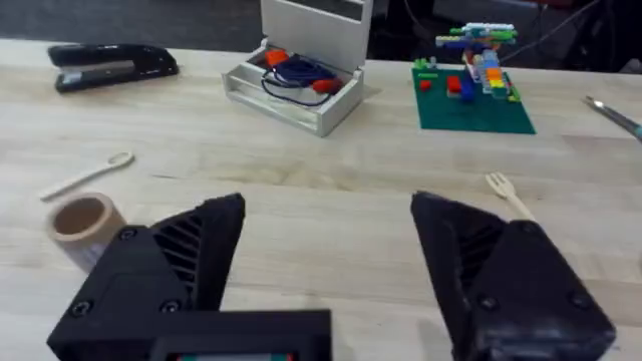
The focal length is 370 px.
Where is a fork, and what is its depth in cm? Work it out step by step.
Location: (506, 193)
Edge pixels: (490, 174), (536, 220)
Size in pixels = √((536 - 490)² + (220 - 174)²) = 65 px
Actual size ≈ 7.5 cm
Distance = focal length × actual size / size in pixels = 370 × 7.5 / 65 = 42.7 cm
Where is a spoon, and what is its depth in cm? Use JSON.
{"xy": [85, 175], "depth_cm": 45.2}
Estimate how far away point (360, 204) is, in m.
0.43
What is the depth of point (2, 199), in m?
0.43
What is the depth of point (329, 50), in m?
0.54
